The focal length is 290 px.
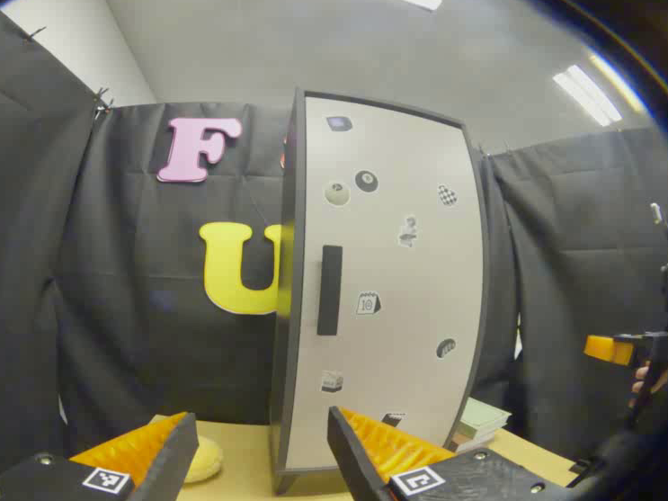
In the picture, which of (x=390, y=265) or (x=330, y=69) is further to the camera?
(x=330, y=69)

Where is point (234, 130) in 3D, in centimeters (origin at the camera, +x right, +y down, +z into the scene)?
(-35.3, -53.4, 97.0)

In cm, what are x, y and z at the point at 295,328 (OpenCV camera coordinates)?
(-5.2, 12.5, 38.7)

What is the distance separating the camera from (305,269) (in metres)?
0.40

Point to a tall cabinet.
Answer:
(390,287)

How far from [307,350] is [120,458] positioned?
0.34m

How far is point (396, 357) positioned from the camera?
429 millimetres

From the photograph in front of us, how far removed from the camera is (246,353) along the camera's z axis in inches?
31.43

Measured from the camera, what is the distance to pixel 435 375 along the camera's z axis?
45.1 centimetres

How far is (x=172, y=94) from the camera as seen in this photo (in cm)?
208.2

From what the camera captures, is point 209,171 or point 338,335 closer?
point 338,335

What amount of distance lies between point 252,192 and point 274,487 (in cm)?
99.7

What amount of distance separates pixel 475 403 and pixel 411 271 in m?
0.70

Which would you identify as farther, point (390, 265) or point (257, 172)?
point (257, 172)

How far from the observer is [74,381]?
555 mm

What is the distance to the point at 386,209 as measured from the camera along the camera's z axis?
0.45 meters

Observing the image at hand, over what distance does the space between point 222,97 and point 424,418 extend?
9.296ft

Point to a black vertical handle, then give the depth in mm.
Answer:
(329, 290), 398 mm

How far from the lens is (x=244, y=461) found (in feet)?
1.78
